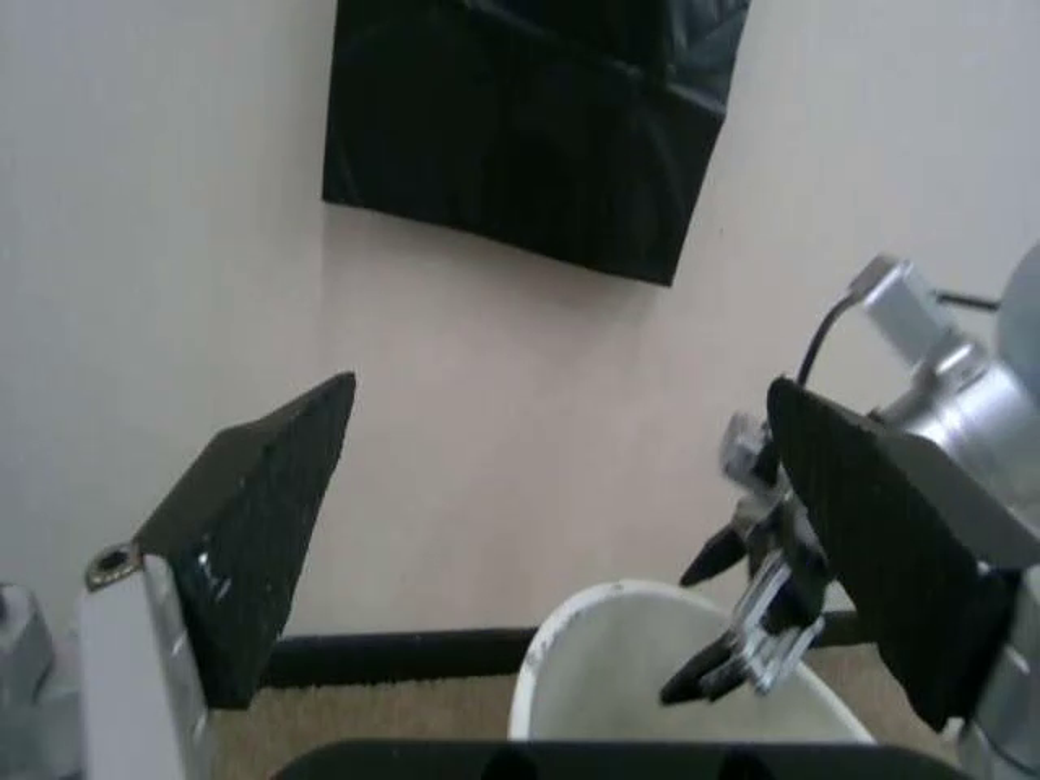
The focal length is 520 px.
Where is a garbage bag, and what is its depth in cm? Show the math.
Location: (550, 129)
Opposite edges: (333, 64), (713, 144)
Apparent span = √((713 − 333)² + (144 − 64)²) = 388 px
Real span ≈ 30.4 cm
Depth = focal length × real span ÷ apparent span = 520 × 30.4 ÷ 388 = 40.7 cm
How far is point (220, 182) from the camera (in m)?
0.38
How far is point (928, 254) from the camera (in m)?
0.60
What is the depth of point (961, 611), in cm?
7.4
